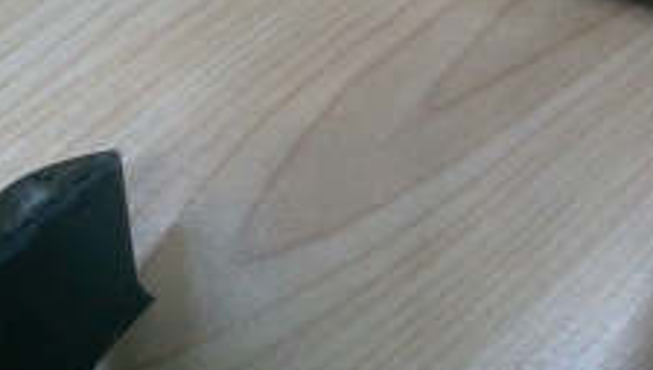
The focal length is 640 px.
Judging by eye, the spot at (467, 316) is 97 mm from the camera.
The camera is separated from the spot at (284, 234) by 104 mm.
From where the picture was taken, the spot at (188, 56) is about 118 mm away.
The spot at (421, 106) appears at a camera distance of 111 mm.
The vector from the spot at (467, 316) to the spot at (421, 106) has a length of 37 mm.
The scene depth at the spot at (386, 24) is 118 mm.
The camera sees the spot at (170, 45) at a depth of 120 mm.
